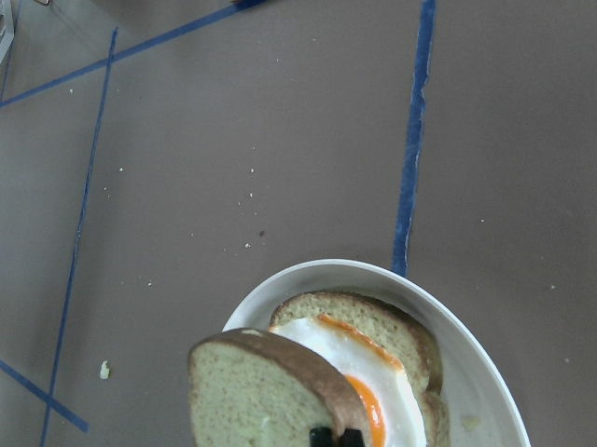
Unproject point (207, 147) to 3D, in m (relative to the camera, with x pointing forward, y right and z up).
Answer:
(0.369, -0.079, 0.064)

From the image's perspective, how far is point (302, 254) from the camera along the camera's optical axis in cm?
28.7

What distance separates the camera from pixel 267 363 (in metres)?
0.155

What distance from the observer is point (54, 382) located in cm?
48.2

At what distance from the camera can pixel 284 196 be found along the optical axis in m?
0.305

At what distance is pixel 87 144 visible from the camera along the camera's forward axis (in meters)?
0.520

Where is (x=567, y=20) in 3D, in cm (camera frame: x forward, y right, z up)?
(20.7, 12.9, 9.7)

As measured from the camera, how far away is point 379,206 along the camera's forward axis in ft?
0.840

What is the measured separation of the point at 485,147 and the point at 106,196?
0.392 meters

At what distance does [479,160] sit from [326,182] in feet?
0.319

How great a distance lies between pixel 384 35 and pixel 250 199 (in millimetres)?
146

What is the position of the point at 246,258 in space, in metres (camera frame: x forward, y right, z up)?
(0.319, -0.039, -0.027)

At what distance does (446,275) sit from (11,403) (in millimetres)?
579

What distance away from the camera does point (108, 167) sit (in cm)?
47.7

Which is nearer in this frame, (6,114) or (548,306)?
(548,306)

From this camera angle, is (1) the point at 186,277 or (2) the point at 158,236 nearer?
(1) the point at 186,277

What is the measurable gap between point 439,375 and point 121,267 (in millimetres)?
331

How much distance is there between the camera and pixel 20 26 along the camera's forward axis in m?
0.772

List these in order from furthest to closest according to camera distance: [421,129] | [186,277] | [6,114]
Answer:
[6,114] > [186,277] > [421,129]

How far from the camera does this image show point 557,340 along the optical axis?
190 millimetres

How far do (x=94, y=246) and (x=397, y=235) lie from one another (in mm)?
358

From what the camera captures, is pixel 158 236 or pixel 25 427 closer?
pixel 158 236

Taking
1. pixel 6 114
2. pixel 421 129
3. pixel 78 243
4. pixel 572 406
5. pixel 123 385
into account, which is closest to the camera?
pixel 572 406
